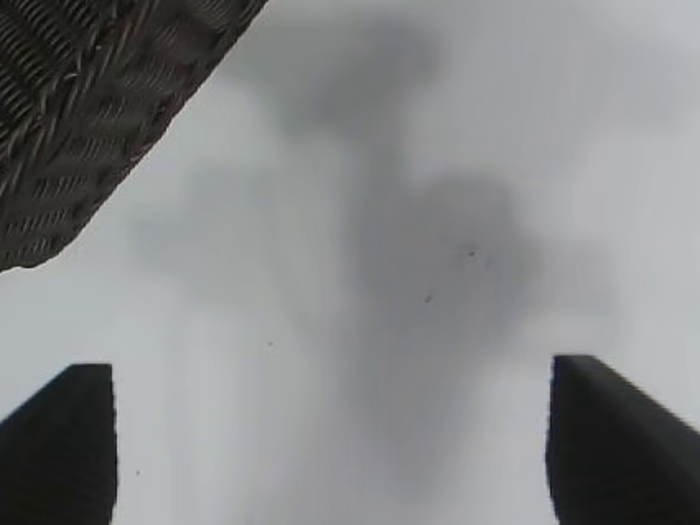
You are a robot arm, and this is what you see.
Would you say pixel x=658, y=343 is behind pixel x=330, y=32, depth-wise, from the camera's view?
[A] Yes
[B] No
[B] No

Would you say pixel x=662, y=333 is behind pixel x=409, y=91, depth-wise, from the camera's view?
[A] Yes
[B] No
[B] No

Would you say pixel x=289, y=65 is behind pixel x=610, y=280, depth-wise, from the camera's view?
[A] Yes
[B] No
[A] Yes

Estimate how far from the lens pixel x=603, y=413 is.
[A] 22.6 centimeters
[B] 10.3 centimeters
[B] 10.3 centimeters

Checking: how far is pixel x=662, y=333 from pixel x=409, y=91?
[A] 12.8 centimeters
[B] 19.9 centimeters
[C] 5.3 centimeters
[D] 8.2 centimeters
[A] 12.8 centimeters

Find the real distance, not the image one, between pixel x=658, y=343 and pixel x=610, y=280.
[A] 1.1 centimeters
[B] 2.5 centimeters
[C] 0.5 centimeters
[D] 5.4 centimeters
[B] 2.5 centimeters

